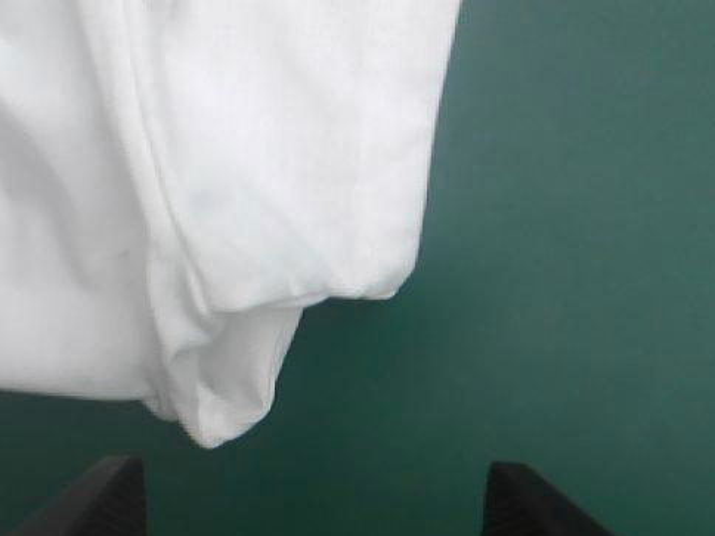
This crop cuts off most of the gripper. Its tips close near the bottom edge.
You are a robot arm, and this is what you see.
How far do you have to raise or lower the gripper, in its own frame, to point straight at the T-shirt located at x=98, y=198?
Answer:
3.3 centimetres up
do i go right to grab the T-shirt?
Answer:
no
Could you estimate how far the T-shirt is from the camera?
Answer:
20.3 centimetres
